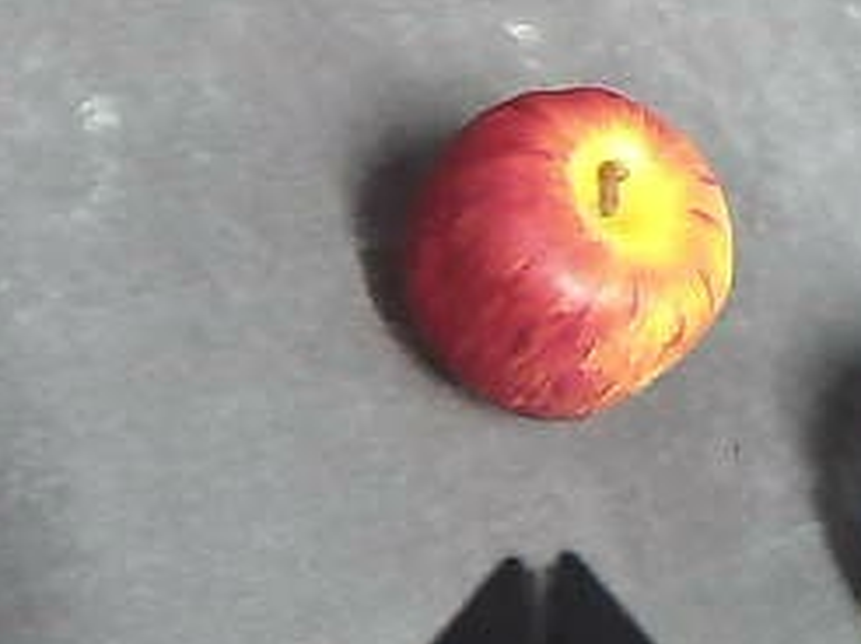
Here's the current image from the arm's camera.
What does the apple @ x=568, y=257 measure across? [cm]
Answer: Close to 7.7 cm.
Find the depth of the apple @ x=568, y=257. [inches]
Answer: Maybe 13.5 in.
